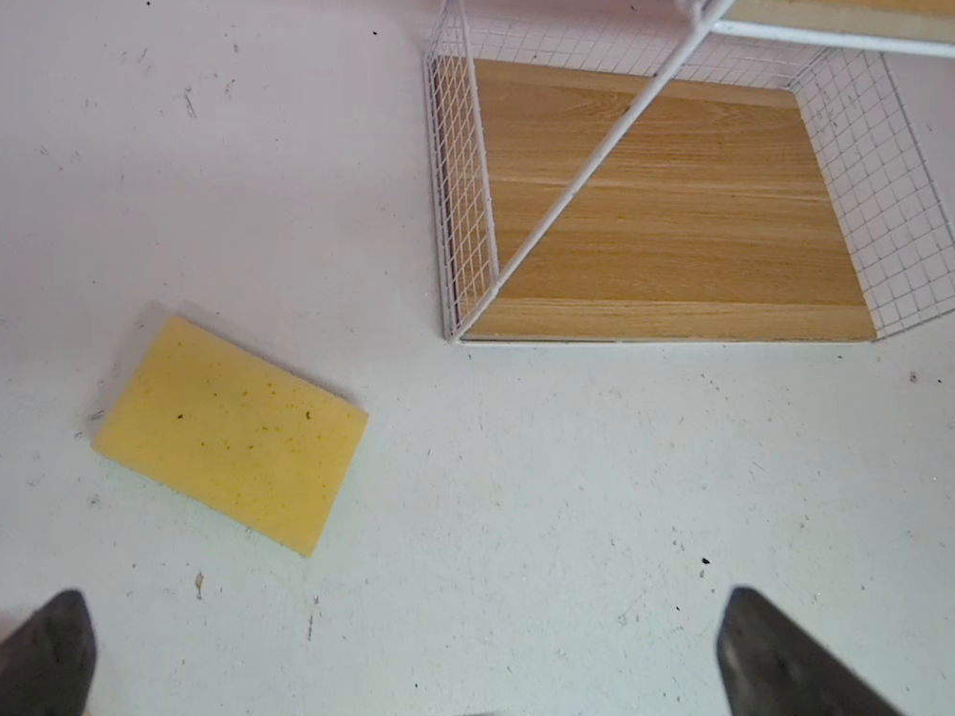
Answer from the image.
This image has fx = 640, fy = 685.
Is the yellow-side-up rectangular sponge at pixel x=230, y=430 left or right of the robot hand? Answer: Left.
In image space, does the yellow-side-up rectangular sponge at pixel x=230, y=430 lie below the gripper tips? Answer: No.
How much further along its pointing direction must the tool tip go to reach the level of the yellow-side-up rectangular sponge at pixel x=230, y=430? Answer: 7.1 inches.
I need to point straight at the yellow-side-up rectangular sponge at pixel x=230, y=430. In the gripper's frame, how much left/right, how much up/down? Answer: 3.3 inches to the left / 4.6 inches down.
